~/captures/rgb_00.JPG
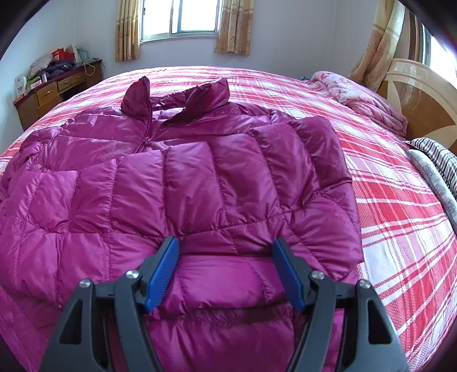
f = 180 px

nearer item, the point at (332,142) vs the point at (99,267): the point at (99,267)
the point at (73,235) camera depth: 9 cm
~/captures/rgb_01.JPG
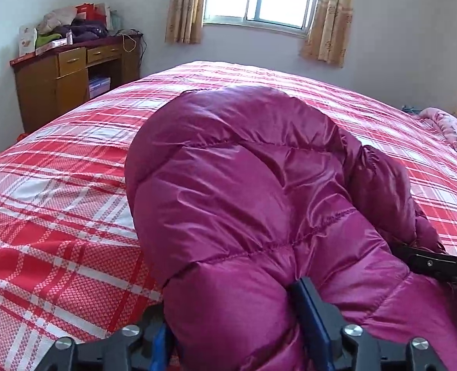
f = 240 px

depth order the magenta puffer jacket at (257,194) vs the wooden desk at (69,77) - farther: the wooden desk
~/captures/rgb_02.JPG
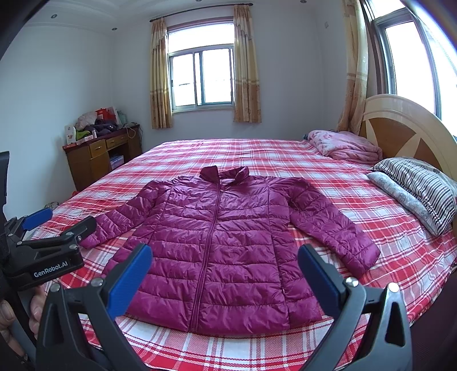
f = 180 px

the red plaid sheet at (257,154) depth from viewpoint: 105 cm
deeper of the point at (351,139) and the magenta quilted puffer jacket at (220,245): the point at (351,139)
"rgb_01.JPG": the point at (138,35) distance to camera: 184 cm
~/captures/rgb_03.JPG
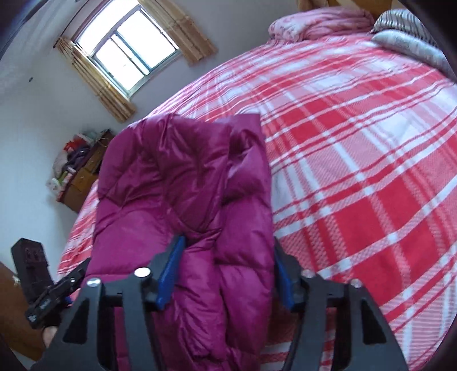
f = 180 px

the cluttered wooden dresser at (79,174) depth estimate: 150 cm
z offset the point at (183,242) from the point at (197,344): 4 cm
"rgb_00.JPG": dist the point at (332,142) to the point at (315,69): 204 cm
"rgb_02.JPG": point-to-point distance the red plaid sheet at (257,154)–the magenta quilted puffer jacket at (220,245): 80 cm
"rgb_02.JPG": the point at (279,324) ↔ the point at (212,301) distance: 13 cm
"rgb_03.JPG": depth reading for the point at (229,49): 143 cm
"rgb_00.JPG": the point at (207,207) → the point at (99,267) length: 8 cm
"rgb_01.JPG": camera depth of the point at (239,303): 8 cm
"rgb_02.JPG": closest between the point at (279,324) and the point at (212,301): the point at (279,324)
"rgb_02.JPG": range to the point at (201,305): 26 cm
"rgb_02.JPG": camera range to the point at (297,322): 22 cm
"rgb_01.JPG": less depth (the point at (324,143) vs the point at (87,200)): the point at (324,143)
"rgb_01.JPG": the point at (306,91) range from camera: 82 cm
